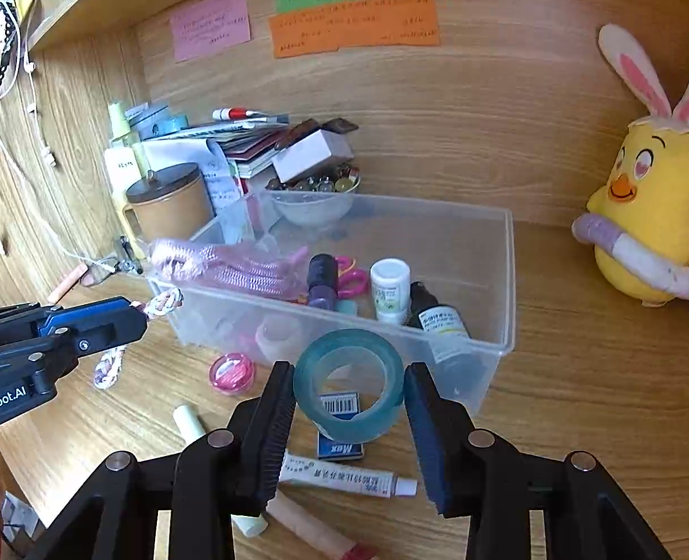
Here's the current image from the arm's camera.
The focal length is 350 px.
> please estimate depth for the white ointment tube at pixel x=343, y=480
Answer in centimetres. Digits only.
16.9
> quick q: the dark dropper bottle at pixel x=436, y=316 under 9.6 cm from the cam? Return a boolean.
false
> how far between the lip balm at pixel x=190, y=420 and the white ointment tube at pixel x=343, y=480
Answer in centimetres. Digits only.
11.4
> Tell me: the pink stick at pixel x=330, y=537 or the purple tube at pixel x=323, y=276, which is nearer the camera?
pink stick
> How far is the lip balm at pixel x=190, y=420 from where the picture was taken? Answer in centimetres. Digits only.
21.1
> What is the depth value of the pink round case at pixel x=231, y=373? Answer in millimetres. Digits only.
244
